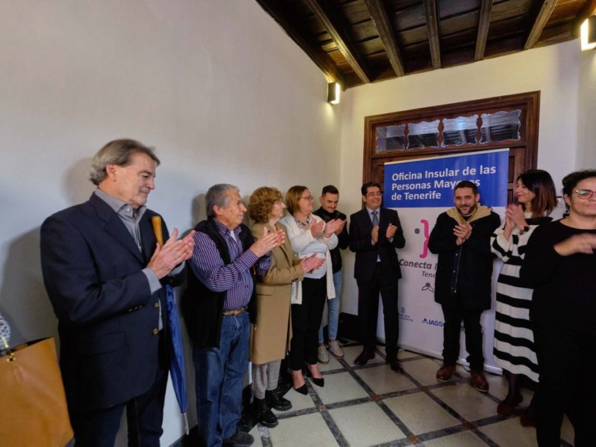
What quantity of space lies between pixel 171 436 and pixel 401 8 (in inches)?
137

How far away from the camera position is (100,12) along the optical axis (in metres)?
1.25

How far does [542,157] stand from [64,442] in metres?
3.70

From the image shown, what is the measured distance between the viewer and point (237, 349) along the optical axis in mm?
1685

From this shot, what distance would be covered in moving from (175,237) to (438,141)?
297 centimetres

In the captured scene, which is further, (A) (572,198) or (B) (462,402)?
(B) (462,402)

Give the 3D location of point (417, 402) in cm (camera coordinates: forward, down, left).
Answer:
(218, 137, -91)

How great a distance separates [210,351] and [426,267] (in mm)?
2351

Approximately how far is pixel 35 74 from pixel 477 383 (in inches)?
131

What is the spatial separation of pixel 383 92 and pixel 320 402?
3.26 m

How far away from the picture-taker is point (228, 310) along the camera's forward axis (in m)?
1.60

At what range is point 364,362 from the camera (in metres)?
2.77

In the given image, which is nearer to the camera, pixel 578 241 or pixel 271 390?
pixel 578 241

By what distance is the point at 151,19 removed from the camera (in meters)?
1.47

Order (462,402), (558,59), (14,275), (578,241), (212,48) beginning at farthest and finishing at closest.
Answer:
(558,59) → (462,402) → (212,48) → (578,241) → (14,275)

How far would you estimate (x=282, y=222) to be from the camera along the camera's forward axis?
226cm

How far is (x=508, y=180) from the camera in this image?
2.74 metres

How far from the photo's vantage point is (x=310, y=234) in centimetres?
212

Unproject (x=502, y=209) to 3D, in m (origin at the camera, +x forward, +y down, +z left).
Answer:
(2.70, -0.14, -1.95)

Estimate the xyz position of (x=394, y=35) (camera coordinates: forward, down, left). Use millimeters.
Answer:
(2767, -1825, -940)

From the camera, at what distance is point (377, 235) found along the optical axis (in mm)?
2698

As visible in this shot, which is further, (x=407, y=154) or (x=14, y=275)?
(x=407, y=154)

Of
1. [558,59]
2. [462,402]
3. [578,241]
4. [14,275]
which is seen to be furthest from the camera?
[558,59]
